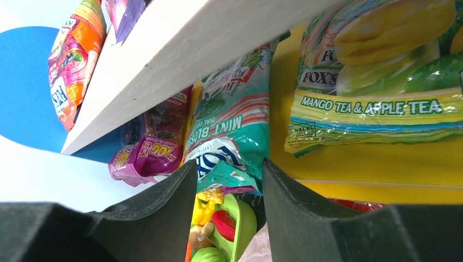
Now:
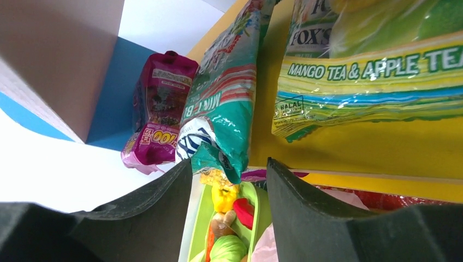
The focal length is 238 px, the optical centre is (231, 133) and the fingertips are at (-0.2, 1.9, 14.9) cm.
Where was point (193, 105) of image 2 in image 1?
[208, 126]
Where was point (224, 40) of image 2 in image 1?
[237, 71]
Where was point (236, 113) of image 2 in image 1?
[258, 133]
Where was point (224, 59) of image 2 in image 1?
[240, 87]
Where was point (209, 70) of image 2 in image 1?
[223, 95]
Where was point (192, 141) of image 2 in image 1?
[207, 159]
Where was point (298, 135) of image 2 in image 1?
[304, 152]
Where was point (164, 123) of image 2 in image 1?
[161, 137]
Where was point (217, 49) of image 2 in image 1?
[228, 77]
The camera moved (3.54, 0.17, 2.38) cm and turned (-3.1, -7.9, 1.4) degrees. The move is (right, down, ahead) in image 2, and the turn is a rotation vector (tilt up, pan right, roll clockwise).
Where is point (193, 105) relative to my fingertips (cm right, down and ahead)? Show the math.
In image 1: (208, 126)
Lens distortion: small
With the camera's turn undone = (208, 126) rotated by (3.1, 7.9, -1.4) degrees = (241, 113)
Disparity in x = 241 - 193 = 48 px
Pixels from centre = 241 - 231 = 10 px
Depth = (focal length · move right - pixels from centre · move ahead) / disparity = (238 · 3.54 - 10 · 2.38) / 48 = (842.52 - 23.8) / 48 = 818.72 / 48 = 17.1 cm
Right of the camera = (x - centre x) · depth / focal length = (193 - 231) · 17.1 / 238 = -2.7 cm
Down from the camera = (y - centre y) · depth / focal length = (105 - 133) · 17.1 / 238 = -2.0 cm
Offset = (right, down, depth) - fingertips = (-2.7, -2.0, 17.1) - (-0.2, 1.9, 14.9) = (-2.5, -3.9, 2.2) cm
Between the fingers? no
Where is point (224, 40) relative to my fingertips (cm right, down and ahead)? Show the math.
In image 1: (237, 71)
Lens distortion: small
With the camera's turn undone = (237, 71) rotated by (3.1, 7.9, -1.4) degrees = (269, 56)
Disparity in x = 269 - 224 = 45 px
Pixels from centre = 269 - 231 = 38 px
Depth = (focal length · move right - pixels from centre · move ahead) / disparity = (238 · 3.54 - 38 · 2.38) / 45 = (842.52 - 90.44) / 45 = 752.08 / 45 = 16.7 cm
Right of the camera = (x - centre x) · depth / focal length = (224 - 231) · 16.7 / 238 = -0.5 cm
Down from the camera = (y - centre y) · depth / focal length = (40 - 133) · 16.7 / 238 = -6.5 cm
Offset = (right, down, depth) - fingertips = (-0.5, -6.5, 16.7) - (-0.2, 1.9, 14.9) = (-0.3, -8.4, 1.8) cm
Between the fingers? no
